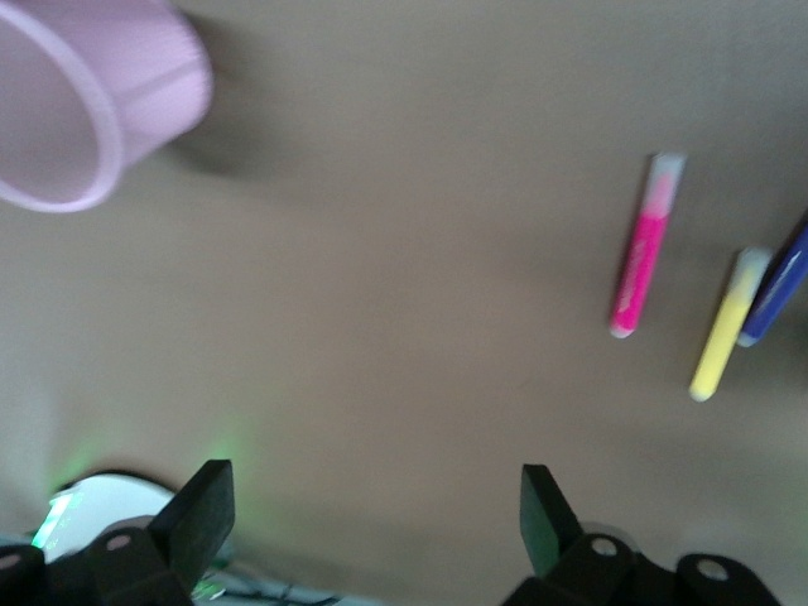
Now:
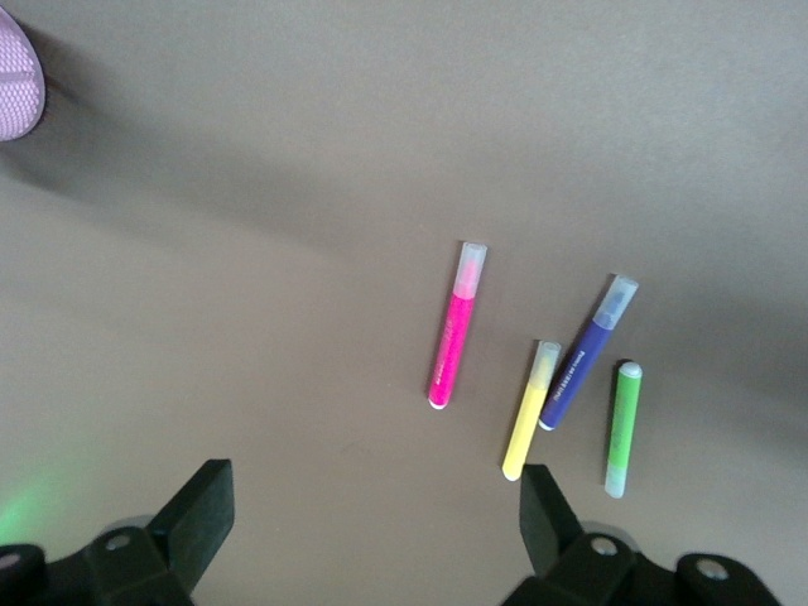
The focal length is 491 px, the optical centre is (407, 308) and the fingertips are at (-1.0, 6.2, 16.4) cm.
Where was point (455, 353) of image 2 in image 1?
[644, 278]
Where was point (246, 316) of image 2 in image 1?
[415, 269]
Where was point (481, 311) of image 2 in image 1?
[675, 226]
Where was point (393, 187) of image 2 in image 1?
[572, 107]
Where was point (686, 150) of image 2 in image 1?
out of view
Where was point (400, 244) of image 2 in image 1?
[581, 169]
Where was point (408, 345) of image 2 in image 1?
[589, 276]
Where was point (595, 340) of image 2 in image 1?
out of view
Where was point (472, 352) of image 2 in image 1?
[663, 273]
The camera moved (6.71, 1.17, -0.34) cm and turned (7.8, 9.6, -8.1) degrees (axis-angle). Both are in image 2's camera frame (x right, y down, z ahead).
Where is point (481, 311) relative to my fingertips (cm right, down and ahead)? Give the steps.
Match in image 1: (675, 226)
Lens distortion: small
Corrected for the turn = (675, 226) rotated by (-7.8, -9.6, 8.1) degrees = (578, 327)
Disparity in x = 578 − 481 = 97 px
Pixels from centre = 578 − 407 = 171 px
Depth = (focal length × move right − pixels from centre × move ahead) ÷ disparity = (491 × 6.71 − 171 × (-0.34)) ÷ 97 = (3294.61 − (-58.14)) ÷ 97 = 3352.75 ÷ 97 = 34.6 cm
Right of the camera = (x − centre x) × depth ÷ focal length = (481 − 407) × 34.6 ÷ 491 = 5.2 cm
Down from the camera = (y − centre y) × depth ÷ focal length = (311 − 308) × 34.6 ÷ 491 = 0.2 cm
From the fingertips = (right, down, depth) − fingertips = (5.2, 0.2, 34.6) − (-1.0, 6.2, 16.4) = (6.2, -6.0, 18.2) cm
If I closed now, would that point be between the fingertips? no
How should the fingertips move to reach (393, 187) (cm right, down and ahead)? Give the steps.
Match in image 1: (572, 107)
Lens distortion: small
Corrected for the turn = (572, 107) rotated by (-7.8, -9.6, 8.1) degrees = (500, 205)
Disparity in x = 500 − 393 = 107 px
Pixels from centre = 500 − 407 = 93 px
Depth = (focal length × move right − pixels from centre × move ahead) ÷ disparity = (491 × 6.71 − 93 × (-0.34)) ÷ 107 = (3294.61 − (-31.62)) ÷ 107 = 3326.23 ÷ 107 = 31.1 cm
Right of the camera = (x − centre x) × depth ÷ focal length = (393 − 407) × 31.1 ÷ 491 = -0.9 cm
Down from the camera = (y − centre y) × depth ÷ focal length = (187 − 308) × 31.1 ÷ 491 = -7.7 cm
From the fingertips = (right, down, depth) − fingertips = (-0.9, -7.7, 31.1) − (-1.0, 6.2, 16.4) = (0.1, -13.9, 14.7) cm
If I closed now, would that point be between the fingertips? no
